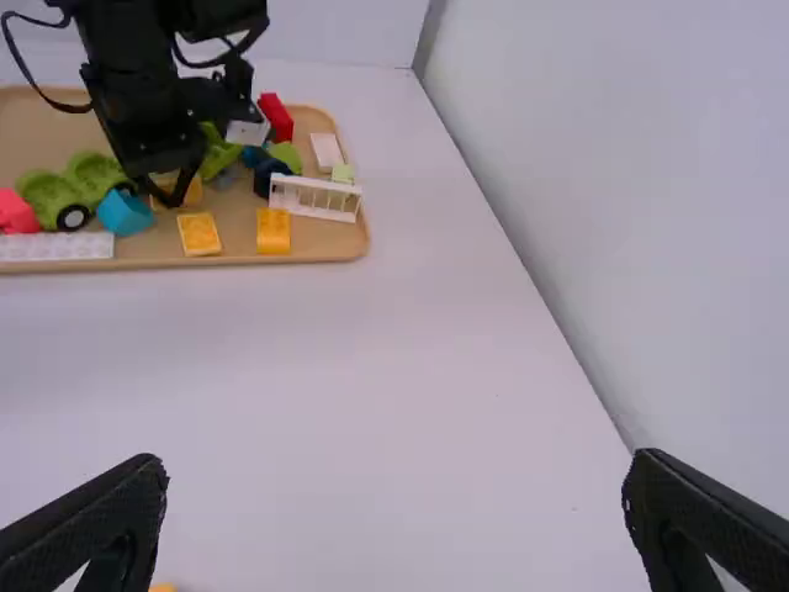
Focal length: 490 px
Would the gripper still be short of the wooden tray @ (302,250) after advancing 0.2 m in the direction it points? Yes
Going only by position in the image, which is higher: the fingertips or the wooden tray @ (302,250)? The wooden tray @ (302,250)
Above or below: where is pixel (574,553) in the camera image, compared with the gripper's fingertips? Below
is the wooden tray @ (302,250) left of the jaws Yes
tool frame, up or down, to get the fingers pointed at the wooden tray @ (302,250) Down
